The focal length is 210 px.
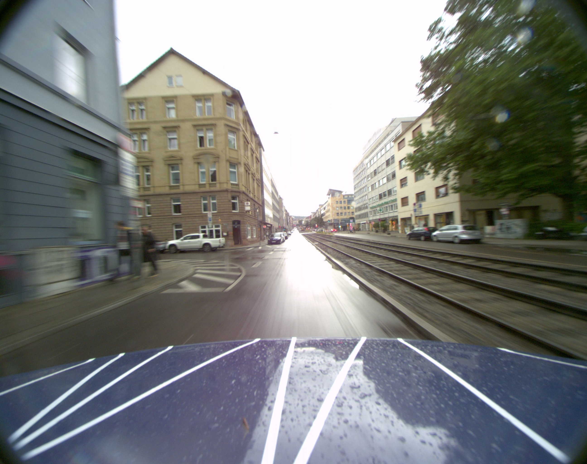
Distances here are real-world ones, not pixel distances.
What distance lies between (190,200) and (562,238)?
105ft

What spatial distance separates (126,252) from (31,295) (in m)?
2.13

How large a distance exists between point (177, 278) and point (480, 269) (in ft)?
37.2

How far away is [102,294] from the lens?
5725mm

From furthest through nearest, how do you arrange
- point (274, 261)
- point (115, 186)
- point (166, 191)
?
point (166, 191), point (274, 261), point (115, 186)

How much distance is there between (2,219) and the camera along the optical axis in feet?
14.2

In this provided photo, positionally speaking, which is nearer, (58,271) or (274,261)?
(58,271)

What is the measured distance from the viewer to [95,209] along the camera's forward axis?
262 inches

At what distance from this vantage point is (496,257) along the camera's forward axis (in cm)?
1059

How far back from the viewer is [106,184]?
6804 mm

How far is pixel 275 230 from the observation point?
57796 mm

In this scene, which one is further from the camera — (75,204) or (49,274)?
(75,204)

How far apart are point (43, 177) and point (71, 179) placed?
100 cm

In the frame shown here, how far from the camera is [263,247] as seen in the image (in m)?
23.9

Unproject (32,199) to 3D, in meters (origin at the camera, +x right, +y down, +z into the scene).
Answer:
(-6.18, -0.82, 4.87)

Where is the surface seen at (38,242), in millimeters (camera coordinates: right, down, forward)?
(-6112, 201, 4914)

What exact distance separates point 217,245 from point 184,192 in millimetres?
8779

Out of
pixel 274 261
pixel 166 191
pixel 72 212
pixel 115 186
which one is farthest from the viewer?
pixel 166 191

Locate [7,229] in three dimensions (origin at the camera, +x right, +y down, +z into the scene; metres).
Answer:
(-6.15, -0.10, 4.41)

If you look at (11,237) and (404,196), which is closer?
(11,237)

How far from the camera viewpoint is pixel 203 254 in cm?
1805

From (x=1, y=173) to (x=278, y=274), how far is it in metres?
7.40

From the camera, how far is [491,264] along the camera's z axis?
25.7 ft
